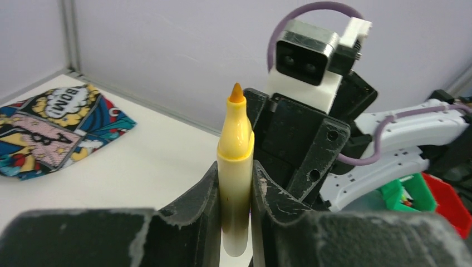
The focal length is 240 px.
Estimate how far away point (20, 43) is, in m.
0.59
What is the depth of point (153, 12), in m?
0.63
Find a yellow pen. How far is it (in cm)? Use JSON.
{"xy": [235, 150], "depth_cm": 9.2}
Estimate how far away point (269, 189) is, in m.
0.10
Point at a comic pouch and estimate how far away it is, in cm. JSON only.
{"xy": [58, 125], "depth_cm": 53.2}
